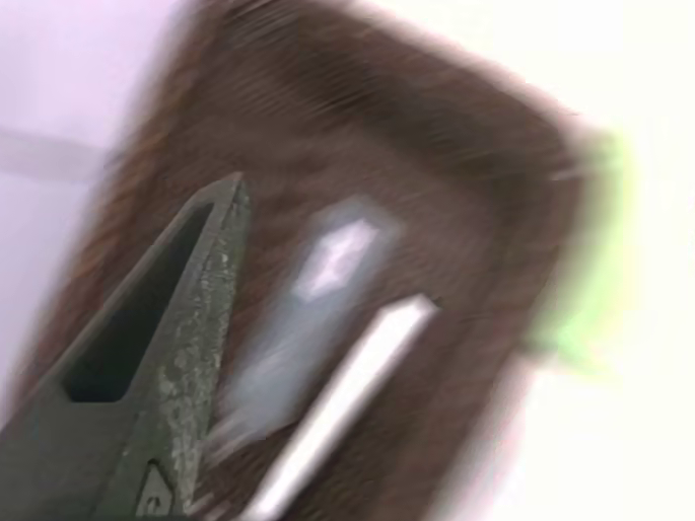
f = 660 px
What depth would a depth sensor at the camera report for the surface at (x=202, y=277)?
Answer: 4 in.
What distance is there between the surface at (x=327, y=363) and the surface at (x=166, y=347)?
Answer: 11 in.
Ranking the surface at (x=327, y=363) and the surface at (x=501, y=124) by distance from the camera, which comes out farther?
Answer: The surface at (x=327, y=363).
